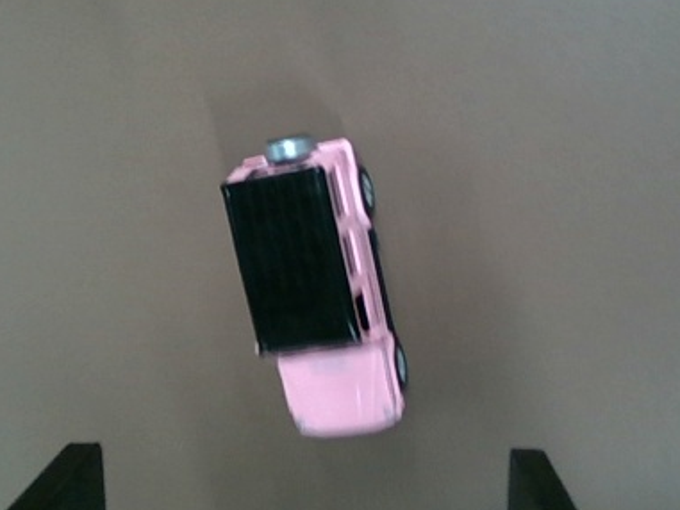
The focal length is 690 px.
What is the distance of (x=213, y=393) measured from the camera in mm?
346

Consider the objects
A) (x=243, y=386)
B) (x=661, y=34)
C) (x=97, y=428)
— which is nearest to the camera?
(x=661, y=34)

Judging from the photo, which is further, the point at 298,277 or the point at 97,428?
the point at 97,428

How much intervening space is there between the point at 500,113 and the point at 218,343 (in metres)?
0.171

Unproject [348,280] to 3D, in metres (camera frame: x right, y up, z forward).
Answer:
(0.004, -0.010, 0.264)

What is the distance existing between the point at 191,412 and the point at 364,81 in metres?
0.184

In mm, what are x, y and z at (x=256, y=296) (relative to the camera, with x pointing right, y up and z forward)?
(-33, -16, 274)

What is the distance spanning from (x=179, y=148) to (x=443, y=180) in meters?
0.123

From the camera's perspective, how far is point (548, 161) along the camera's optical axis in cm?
28.8

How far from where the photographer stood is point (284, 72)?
11.93 inches

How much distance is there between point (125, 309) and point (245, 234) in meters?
0.109

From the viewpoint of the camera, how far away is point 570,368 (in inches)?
12.01

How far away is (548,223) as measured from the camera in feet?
0.963

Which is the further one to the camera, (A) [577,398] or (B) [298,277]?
(A) [577,398]

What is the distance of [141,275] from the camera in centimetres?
34.0

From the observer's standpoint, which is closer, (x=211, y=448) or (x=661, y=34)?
(x=661, y=34)

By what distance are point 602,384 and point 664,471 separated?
0.158 feet

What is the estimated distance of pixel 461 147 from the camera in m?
0.294

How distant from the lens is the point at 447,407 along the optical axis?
0.322 m

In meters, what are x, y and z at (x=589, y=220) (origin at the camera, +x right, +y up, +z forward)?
(0.106, 0.015, 0.289)

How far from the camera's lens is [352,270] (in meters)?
0.268

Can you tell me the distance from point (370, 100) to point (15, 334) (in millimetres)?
220

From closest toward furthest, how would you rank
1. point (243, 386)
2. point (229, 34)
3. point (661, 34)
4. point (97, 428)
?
point (661, 34), point (229, 34), point (243, 386), point (97, 428)
